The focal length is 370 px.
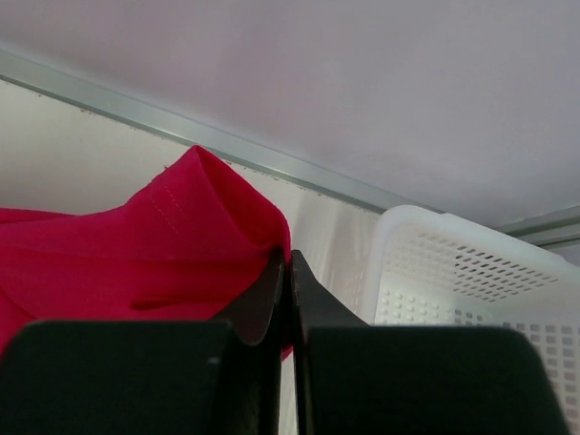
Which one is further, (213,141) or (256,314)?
(213,141)

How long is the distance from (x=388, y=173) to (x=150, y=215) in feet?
0.956

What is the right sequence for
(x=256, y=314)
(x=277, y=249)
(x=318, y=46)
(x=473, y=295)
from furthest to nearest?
1. (x=473, y=295)
2. (x=318, y=46)
3. (x=277, y=249)
4. (x=256, y=314)

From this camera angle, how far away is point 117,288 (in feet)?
0.496

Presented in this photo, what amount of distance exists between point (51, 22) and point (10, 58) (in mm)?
70

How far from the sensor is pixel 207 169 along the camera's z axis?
148 mm

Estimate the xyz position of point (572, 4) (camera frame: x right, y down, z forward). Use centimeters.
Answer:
(14.3, -10.8, 18.5)

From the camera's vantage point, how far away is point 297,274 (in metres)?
0.117

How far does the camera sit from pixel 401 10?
0.679 feet

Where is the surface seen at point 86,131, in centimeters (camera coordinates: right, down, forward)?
(-17.3, -7.4, 31.6)

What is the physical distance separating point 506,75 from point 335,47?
0.111m

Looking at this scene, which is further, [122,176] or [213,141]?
[213,141]

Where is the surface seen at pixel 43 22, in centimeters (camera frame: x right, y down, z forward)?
(-18.4, -14.6, 27.6)

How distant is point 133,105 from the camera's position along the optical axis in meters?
0.340

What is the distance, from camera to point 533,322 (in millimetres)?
379

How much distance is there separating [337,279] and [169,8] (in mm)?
262

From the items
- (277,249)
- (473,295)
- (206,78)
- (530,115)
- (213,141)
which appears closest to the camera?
(277,249)

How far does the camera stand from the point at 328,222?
14.73 inches

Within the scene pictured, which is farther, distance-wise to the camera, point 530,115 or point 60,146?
point 60,146

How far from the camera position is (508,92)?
0.815 ft

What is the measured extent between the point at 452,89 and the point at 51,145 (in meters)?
0.313

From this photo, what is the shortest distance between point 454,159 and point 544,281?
0.475ft

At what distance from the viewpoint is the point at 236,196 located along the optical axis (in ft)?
0.488
